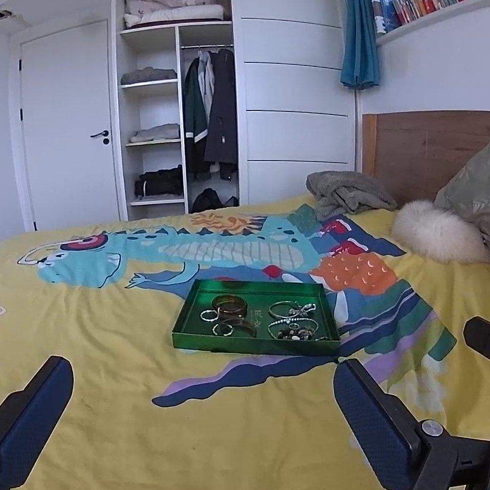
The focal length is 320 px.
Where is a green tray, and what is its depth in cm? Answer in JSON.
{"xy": [192, 333], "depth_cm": 60.0}
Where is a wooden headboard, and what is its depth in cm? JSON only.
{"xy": [414, 153], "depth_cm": 104.8}
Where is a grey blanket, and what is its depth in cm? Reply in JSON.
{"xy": [342, 192], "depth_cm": 103.6}
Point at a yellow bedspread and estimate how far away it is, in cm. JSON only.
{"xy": [172, 473], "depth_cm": 33.1}
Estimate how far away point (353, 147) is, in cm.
169.5
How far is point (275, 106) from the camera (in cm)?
162.7
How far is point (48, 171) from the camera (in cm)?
235.5
